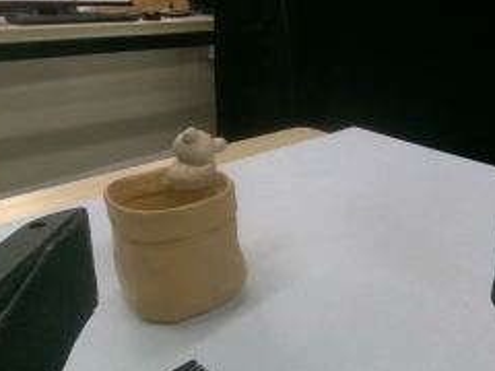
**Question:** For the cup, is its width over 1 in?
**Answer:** yes

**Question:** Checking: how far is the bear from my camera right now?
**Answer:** approximately 11.0 in

